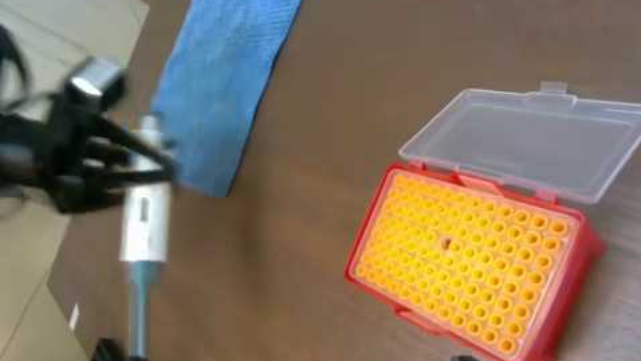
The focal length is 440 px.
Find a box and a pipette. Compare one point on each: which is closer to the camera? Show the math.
Box: pixel (476, 263), depth: about 23.8 cm
Pipette: pixel (146, 234), depth: about 35.0 cm
Depths: 23.8 < 35.0
Closer: box
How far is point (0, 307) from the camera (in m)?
1.441
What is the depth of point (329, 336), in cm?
36.9
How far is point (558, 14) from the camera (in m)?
0.298
